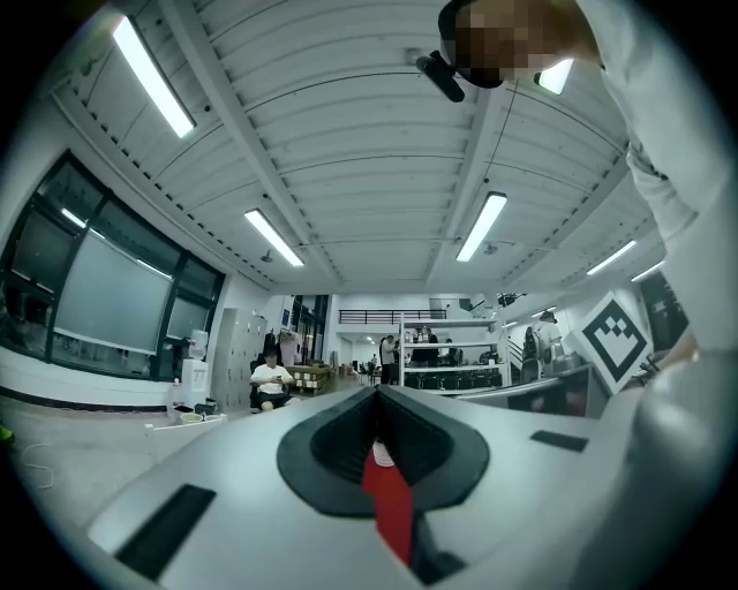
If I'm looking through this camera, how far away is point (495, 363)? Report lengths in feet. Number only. 8.6
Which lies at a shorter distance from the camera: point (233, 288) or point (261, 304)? point (233, 288)
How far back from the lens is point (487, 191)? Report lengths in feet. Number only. 5.1
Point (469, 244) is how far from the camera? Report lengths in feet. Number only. 6.5
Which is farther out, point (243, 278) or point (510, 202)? point (243, 278)
